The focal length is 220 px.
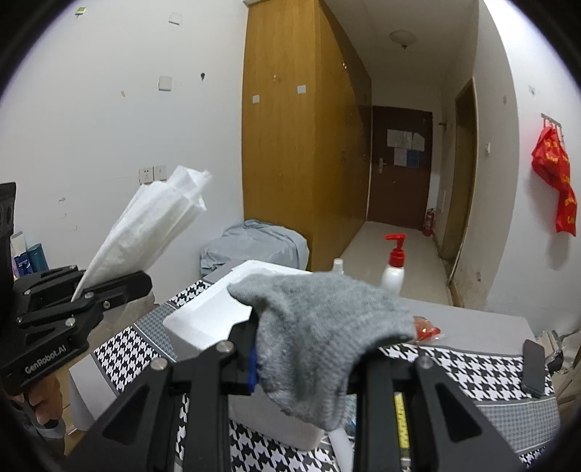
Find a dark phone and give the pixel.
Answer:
(534,367)

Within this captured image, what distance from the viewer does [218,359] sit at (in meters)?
0.070

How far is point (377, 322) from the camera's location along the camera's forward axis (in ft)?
0.223

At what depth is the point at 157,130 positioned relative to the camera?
903mm

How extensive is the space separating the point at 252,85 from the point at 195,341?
67.46 inches

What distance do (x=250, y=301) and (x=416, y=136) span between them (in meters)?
3.887

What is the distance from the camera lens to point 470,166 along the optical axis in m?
1.781

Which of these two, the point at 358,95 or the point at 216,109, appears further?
the point at 358,95

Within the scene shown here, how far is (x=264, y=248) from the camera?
1.343 metres

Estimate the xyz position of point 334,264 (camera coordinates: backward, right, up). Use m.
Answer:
(-0.405, 0.081, -0.032)

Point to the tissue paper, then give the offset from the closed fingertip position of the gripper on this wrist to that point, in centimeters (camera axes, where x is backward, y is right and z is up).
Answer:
(145, 229), offset (1.4, -9.0, 4.7)

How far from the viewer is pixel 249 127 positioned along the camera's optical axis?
1.445 metres

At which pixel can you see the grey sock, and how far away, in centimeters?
(320, 334), 7.1 centimeters

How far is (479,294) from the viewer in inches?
42.54

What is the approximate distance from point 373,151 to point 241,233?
2890mm

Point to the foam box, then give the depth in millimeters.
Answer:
(203, 320), 203 millimeters

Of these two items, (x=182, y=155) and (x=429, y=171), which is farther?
(x=429, y=171)

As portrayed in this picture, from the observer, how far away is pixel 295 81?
1169mm

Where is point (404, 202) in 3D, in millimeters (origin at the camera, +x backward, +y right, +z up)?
(-3357, 1913, 755)

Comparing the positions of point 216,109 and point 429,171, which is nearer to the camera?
point 216,109

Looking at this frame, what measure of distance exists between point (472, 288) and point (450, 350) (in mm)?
1380
